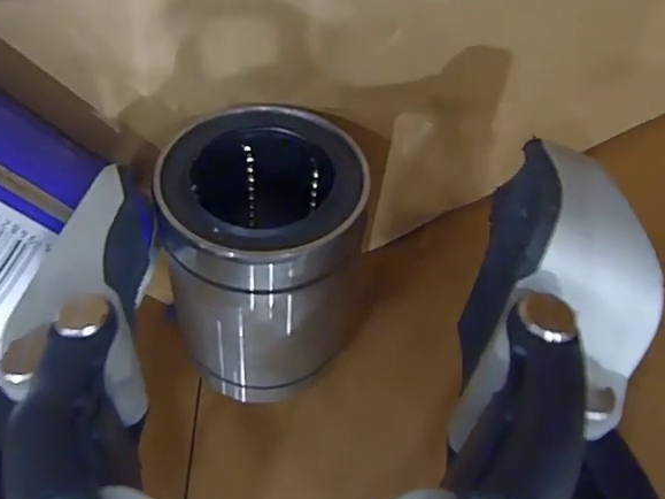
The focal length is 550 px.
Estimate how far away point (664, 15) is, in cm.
12.3
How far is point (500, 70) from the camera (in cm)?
13.4
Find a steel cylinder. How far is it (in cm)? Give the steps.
Position in the image: (262, 194)
Edges: (247, 105), (299, 386)
Span in pixels = sqrt((299 - 247)^2 + (386 - 105)^2) = 286 px
Actual span ≈ 7.5 cm
Depth = focal length * actual span / span in pixels = 550 * 7.5 / 286 = 14.4 cm
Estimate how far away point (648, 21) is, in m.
0.12
